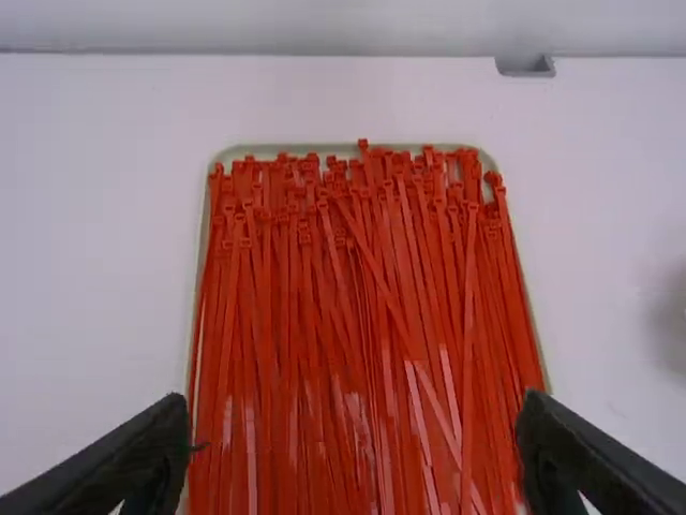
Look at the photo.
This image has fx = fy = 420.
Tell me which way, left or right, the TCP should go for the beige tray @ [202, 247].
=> left
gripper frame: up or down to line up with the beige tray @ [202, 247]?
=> down
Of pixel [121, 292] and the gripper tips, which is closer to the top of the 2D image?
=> pixel [121, 292]
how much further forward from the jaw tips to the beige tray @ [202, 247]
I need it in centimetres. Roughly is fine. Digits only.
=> 24
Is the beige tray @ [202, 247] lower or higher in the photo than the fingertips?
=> higher
